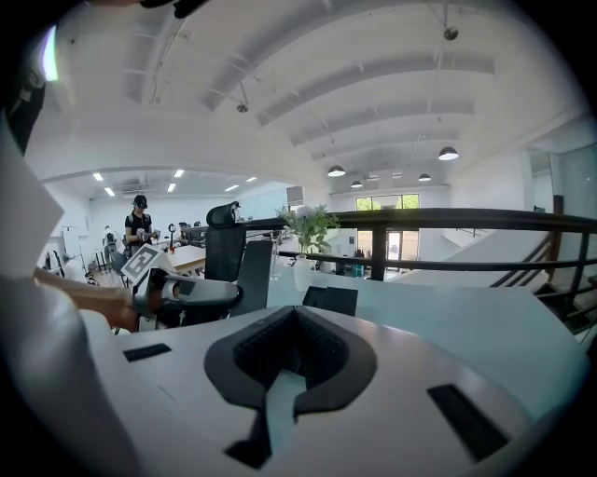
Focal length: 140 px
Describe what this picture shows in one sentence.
A wide-angle view of a bright white room with an arched ceiling, showing a gripper in the foreground, a black railing, a green plant, an office chair and a person in dark clothes standing in the background.
Need depth of the point at (x=254, y=273) from the camera. (in m)
0.19
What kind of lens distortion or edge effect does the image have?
Fisheye distortion with dark corners
Determine whether the point at (x=384, y=184) is positioned farther from the camera than the point at (x=383, y=319).
yes
Give the depth of the point at (x=374, y=260) relative to the camera. (in m)
0.59
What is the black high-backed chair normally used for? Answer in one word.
Sitting
Estimate depth: the point at (x=252, y=107). (in m)
2.56
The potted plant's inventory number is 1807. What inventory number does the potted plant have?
The potted plant's inventory number is 1807.
